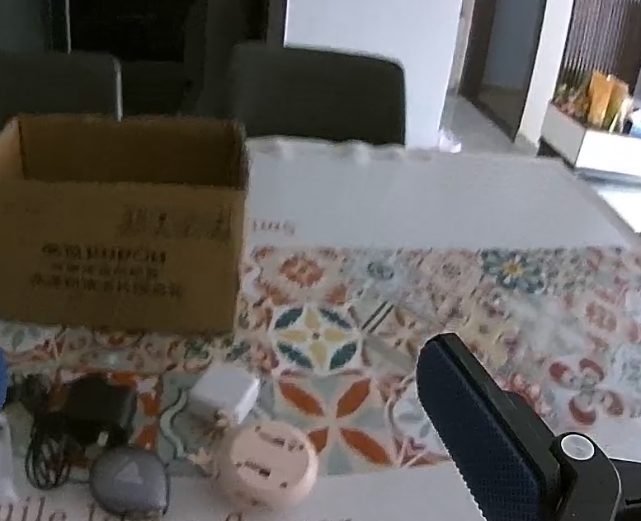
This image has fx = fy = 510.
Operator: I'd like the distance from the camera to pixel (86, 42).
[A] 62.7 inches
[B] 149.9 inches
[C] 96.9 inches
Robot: A
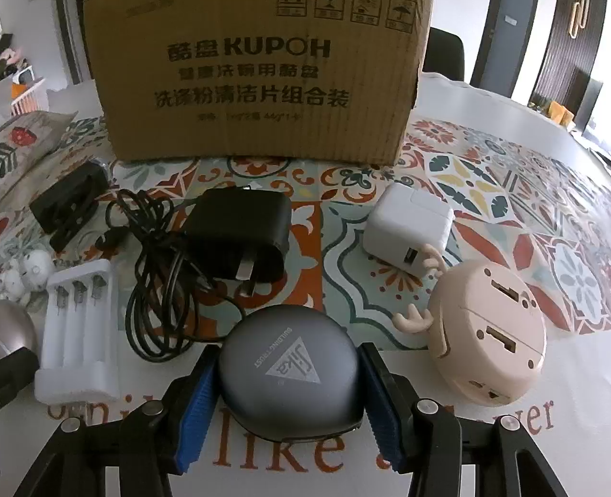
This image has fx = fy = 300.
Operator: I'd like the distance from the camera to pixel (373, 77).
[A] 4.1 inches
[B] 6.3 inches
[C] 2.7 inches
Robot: B
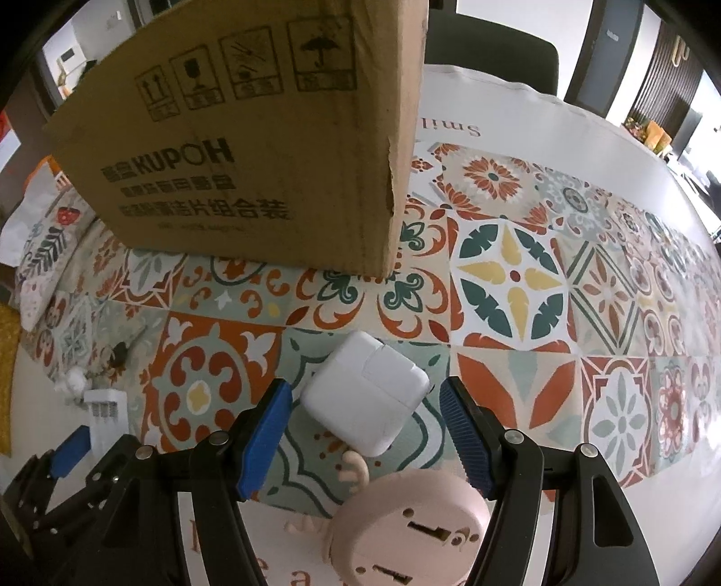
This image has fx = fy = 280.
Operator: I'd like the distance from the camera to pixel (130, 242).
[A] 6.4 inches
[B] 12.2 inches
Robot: A
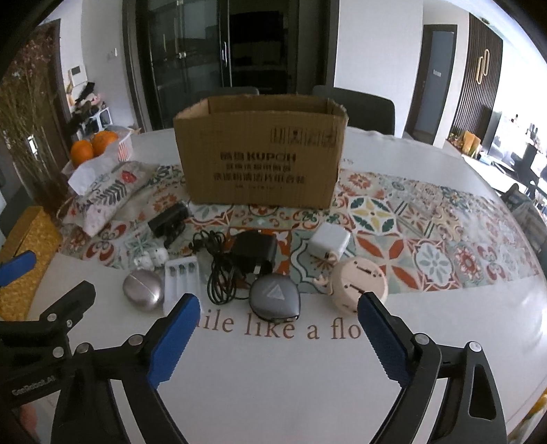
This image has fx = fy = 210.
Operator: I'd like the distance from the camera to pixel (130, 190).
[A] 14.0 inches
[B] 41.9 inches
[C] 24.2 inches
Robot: A
